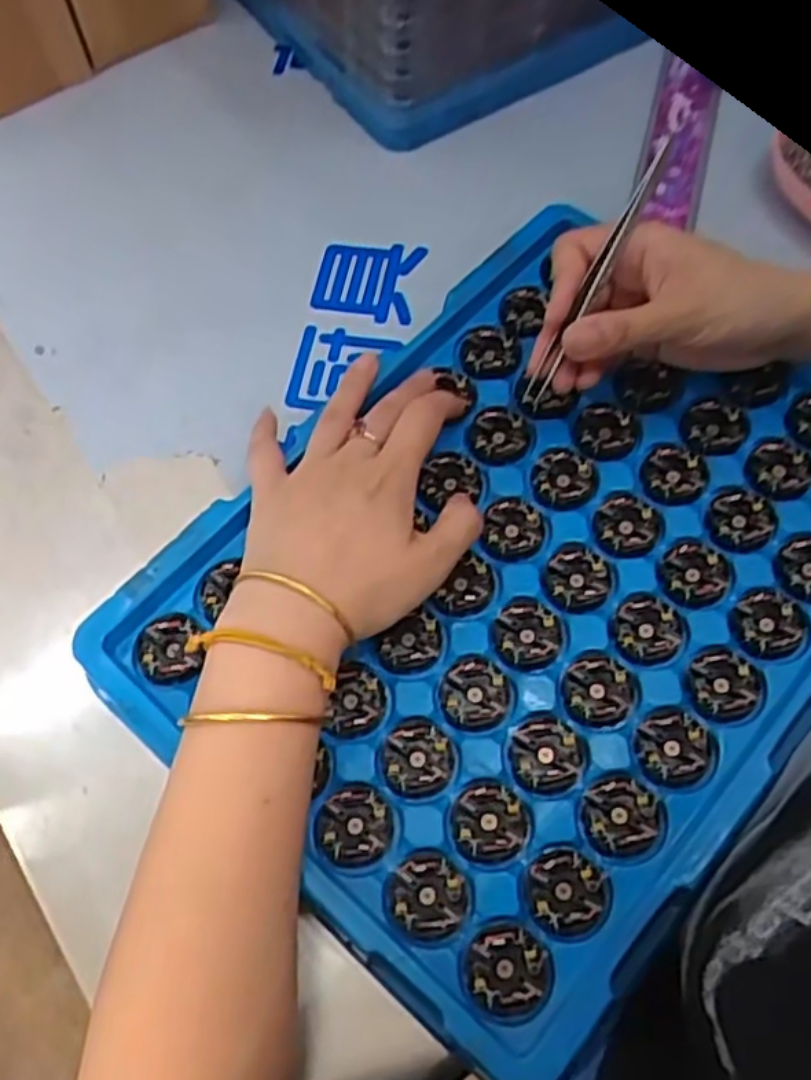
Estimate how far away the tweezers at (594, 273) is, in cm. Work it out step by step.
Edge pixels: (672, 136), (531, 407)
True span across the view ≈ 14.4 cm
Span in pixels = √((672 - 531)² + (407 - 136)²) = 305 px
Focal length ≈ 860 px
Depth = focal length × true span / span in pixels = 860 × 14.4 / 305 = 40.6 cm
